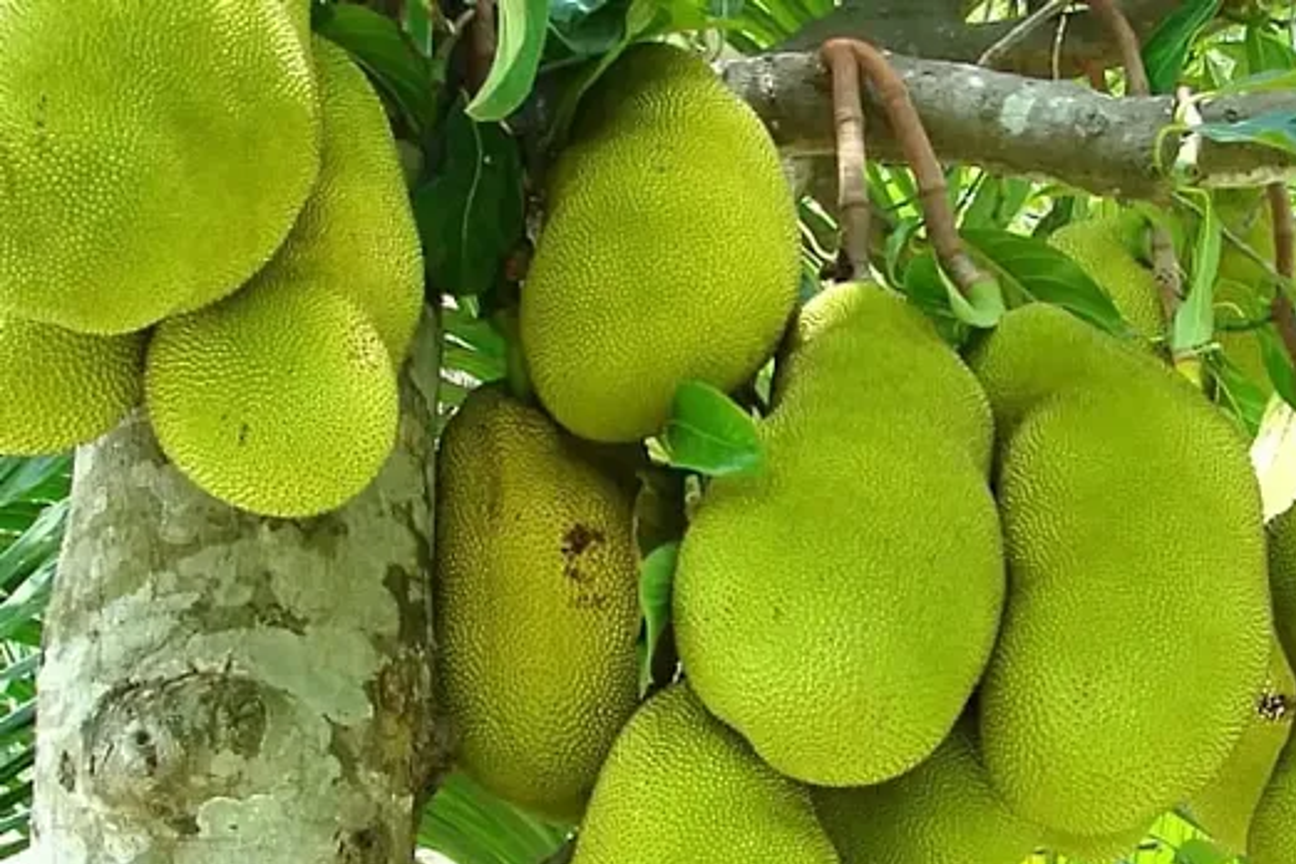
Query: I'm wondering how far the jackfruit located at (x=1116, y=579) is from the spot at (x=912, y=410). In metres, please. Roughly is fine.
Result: 0.2 metres
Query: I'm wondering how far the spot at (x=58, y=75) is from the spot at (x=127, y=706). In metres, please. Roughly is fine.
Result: 0.4 metres
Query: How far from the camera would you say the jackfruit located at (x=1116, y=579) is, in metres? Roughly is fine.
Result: 2.1 metres
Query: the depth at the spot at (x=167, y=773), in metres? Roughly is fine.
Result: 1.9 metres
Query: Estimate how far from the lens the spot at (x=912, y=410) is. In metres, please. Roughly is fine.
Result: 2.1 metres
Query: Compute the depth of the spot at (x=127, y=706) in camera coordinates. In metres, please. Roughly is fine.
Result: 1.9 metres
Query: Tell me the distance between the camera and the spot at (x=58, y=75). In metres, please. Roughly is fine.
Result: 1.8 metres
